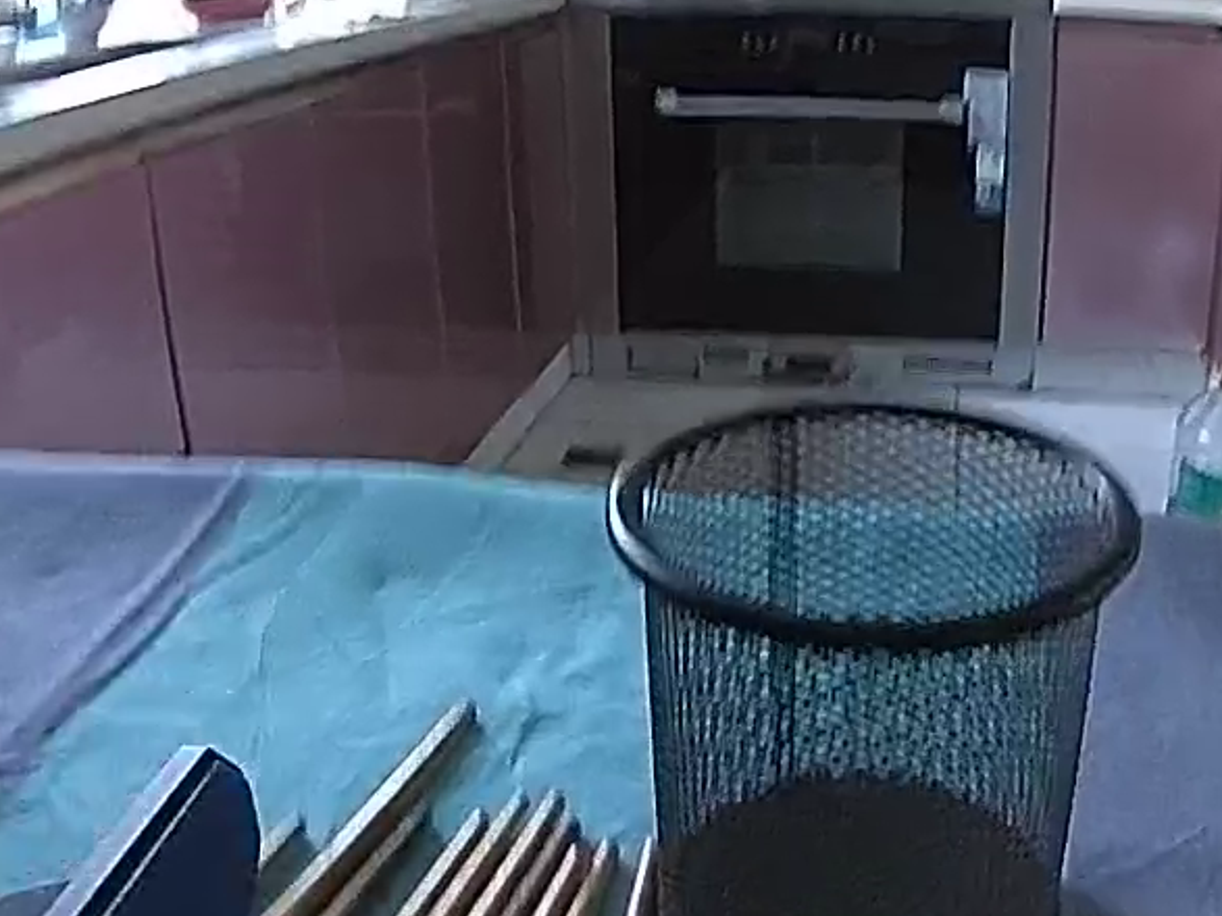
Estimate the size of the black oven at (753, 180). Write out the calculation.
True span ≈ 74.7 cm
Edge pixels: (613, 180), (1014, 180)
Apparent span = 1014 - 613 = 401 px
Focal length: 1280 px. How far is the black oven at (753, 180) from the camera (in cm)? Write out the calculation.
Distance = focal length × true span / apparent span = 1280 × 74.7 / 401 = 238.4 cm
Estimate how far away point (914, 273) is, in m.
2.383
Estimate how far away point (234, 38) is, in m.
1.455
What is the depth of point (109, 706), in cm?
30.0
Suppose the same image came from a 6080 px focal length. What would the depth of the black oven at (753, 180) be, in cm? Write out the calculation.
Distance = focal length × true span / apparent span = 6080 × 74.7 / 401 = 1132.6 cm
